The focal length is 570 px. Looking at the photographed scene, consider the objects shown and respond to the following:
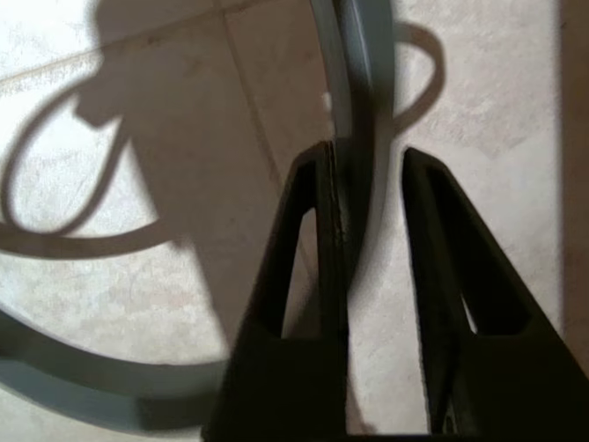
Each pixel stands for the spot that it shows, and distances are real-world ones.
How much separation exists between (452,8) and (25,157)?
0.756ft

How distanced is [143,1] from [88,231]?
0.424 ft

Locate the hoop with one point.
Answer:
(345, 25)

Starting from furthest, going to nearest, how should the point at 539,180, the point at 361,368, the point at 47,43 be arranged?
the point at 361,368
the point at 539,180
the point at 47,43

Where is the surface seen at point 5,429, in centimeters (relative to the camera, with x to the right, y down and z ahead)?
(-18.5, 13.3, 38.1)

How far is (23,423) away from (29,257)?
13.1 cm

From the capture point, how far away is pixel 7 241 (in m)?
0.311

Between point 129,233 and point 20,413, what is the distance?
0.153 metres

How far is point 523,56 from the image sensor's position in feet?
1.024

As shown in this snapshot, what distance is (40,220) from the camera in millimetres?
308

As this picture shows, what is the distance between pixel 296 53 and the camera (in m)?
0.283

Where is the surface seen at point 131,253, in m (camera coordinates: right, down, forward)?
(-0.092, 0.017, 0.330)

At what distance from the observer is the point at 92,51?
265 mm

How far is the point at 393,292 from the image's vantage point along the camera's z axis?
394 millimetres

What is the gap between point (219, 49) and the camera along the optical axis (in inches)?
10.83

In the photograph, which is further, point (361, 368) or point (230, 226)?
point (361, 368)

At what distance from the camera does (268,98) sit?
29.3cm

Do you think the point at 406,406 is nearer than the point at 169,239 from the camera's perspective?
No
